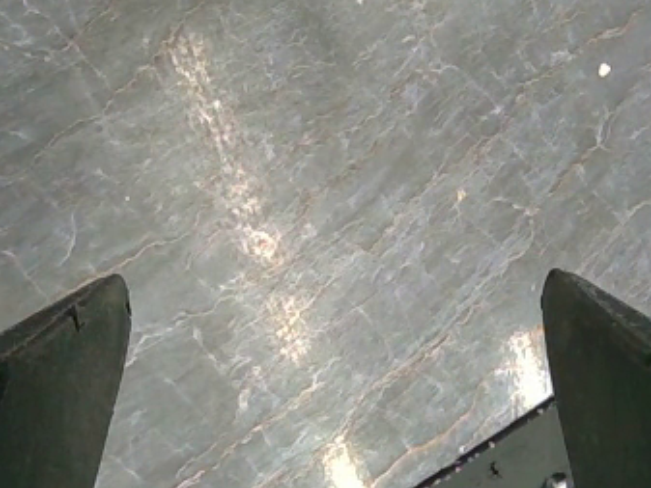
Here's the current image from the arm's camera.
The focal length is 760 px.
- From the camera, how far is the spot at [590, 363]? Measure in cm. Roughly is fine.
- 12 centimetres
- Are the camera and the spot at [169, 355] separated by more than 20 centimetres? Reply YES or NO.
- YES
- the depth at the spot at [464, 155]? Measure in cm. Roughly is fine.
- 33 centimetres
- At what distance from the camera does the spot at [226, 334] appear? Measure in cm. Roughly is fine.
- 30 centimetres
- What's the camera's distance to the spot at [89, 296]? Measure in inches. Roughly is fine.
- 5 inches
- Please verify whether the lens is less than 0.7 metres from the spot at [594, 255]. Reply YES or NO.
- YES
